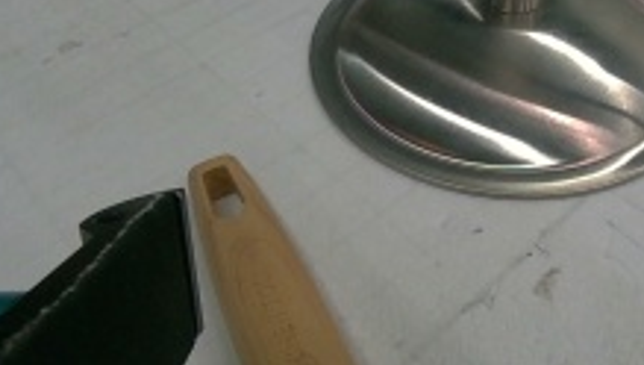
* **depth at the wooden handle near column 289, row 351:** 5.6 inches
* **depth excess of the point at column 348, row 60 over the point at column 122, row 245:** 5.9 inches
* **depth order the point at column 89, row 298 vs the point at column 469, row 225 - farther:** The point at column 469, row 225
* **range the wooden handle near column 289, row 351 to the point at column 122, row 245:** 3.0 inches
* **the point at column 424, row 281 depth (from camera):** 6.7 inches
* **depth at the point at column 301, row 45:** 9.6 inches
